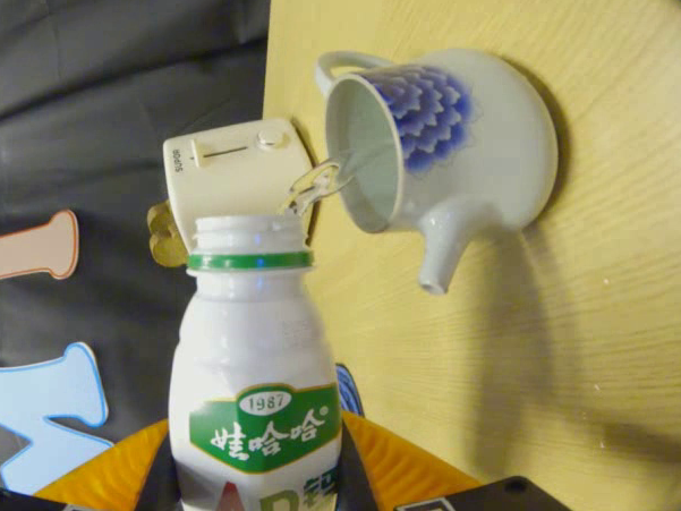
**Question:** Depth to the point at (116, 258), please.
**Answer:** The camera is 52.9 centimetres from the point at (116, 258).

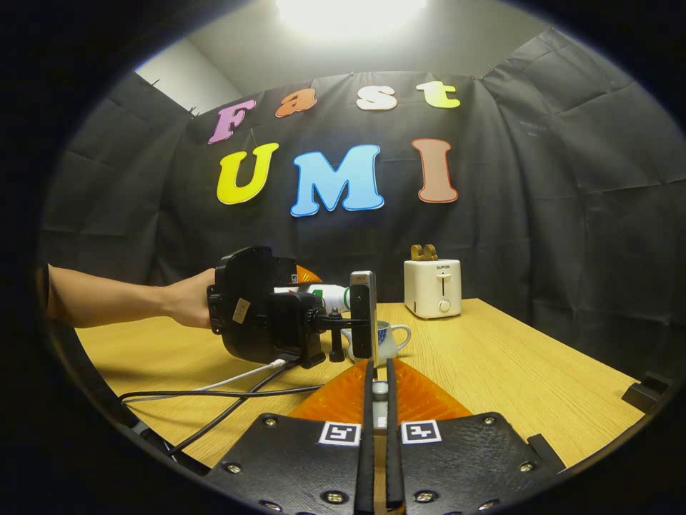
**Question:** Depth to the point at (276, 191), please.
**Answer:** The camera is 85.2 centimetres from the point at (276, 191).

